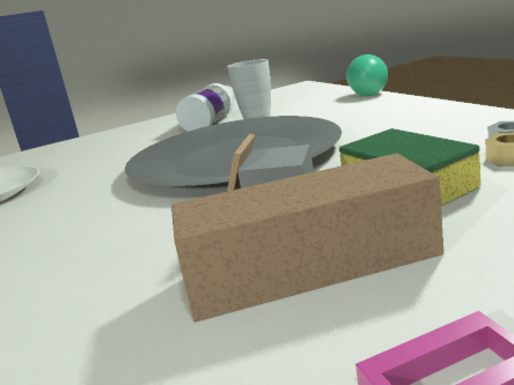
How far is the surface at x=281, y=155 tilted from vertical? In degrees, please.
About 90 deg
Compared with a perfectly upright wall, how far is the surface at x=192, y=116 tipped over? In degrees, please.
About 0 deg
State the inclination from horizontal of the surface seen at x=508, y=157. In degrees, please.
About 90 deg
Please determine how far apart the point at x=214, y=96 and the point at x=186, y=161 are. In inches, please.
About 7.5 inches
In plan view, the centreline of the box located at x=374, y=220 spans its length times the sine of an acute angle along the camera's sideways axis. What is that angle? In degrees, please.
About 83 deg
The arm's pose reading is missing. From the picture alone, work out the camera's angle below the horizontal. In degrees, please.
About 21 deg
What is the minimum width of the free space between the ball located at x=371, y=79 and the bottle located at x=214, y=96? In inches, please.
About 7.4 inches
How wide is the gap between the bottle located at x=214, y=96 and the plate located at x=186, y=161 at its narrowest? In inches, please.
About 1.1 inches
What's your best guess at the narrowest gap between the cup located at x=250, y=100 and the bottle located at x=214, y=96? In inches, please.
About 1.2 inches
